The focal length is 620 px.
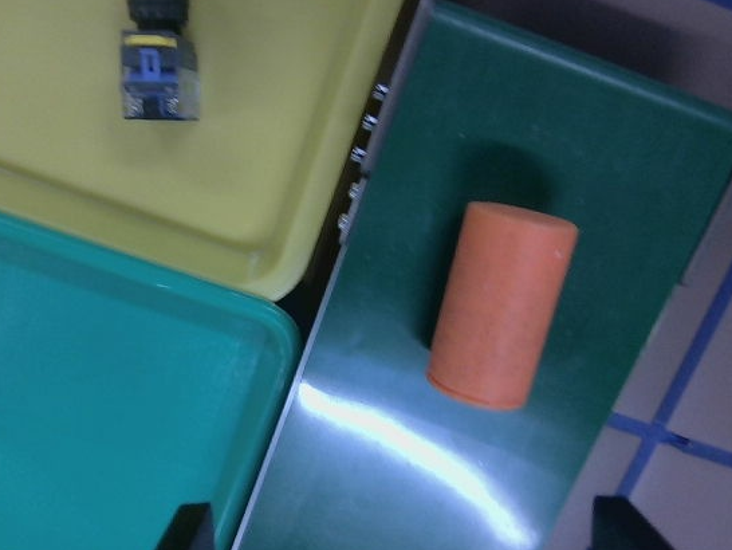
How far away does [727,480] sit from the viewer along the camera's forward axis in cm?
39.7

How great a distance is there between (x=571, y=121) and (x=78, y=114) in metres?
0.249

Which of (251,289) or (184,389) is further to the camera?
(184,389)

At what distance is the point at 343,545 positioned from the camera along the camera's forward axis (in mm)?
318

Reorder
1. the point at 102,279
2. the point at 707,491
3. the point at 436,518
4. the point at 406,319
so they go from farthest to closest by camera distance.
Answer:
1. the point at 707,491
2. the point at 102,279
3. the point at 436,518
4. the point at 406,319

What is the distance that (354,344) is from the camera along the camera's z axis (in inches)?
11.58

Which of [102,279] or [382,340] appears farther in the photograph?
[102,279]

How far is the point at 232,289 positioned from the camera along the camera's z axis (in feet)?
1.069

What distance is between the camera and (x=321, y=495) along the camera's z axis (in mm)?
311

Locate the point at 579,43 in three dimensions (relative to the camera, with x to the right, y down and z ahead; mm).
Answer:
(112, -121, 331)

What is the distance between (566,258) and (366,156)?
96 mm

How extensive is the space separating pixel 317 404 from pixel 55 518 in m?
0.212

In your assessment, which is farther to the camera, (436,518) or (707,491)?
(707,491)

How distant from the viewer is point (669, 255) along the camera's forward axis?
0.937ft

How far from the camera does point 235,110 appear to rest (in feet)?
1.092

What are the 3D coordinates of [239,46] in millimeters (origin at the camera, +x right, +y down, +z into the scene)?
(-66, -119, 325)

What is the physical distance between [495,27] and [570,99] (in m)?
0.045

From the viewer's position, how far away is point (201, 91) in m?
0.330

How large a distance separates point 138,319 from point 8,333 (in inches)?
3.00

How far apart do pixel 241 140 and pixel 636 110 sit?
0.194 metres

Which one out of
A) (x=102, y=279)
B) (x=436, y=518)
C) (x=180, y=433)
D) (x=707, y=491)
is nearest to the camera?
(x=436, y=518)

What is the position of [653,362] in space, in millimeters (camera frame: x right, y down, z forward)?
(172, 53, 376)

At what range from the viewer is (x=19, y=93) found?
0.325 meters
